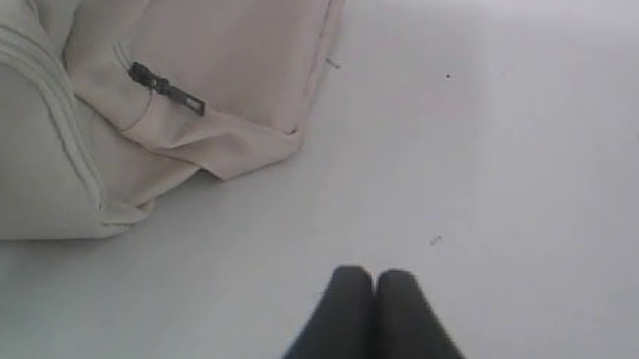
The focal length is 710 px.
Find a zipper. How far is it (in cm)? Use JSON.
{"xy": [139, 73], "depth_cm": 34.1}
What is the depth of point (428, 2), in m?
0.58
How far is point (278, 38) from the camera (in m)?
0.44
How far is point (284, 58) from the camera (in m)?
0.43
